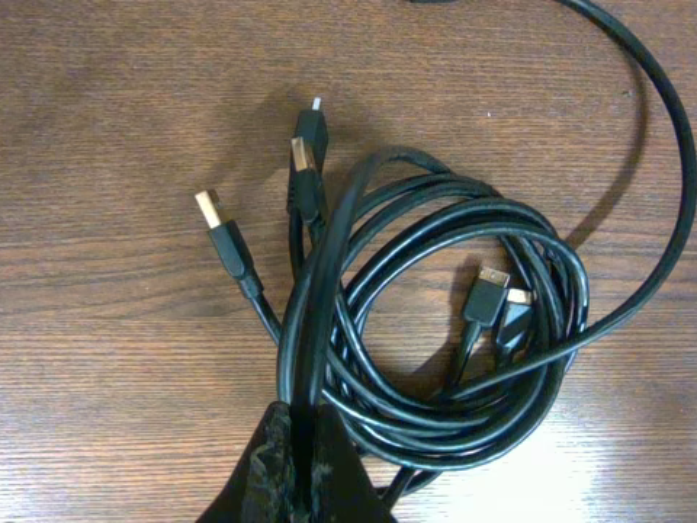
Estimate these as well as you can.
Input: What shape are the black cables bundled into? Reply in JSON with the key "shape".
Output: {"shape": "rounded loop"}
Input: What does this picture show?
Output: A bundle of coiled black cables with metal-tipped plugs lies on a brown wood-grain surface, with a dark gripper at the bottom edge.
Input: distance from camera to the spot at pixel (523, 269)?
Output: 8.6 inches
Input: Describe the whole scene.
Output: Several black cables are looped together on a brown wood-grain surface, with plugs sticking out at the upper left and more plugs inside the loop. One length of cable sweeps out in a wide curve on the right. A dark gripper reaches in from the bottom, and there is a bright patch of light at the lower right.
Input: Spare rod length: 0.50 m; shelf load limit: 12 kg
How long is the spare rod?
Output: The spare rod is 0.50 m long.
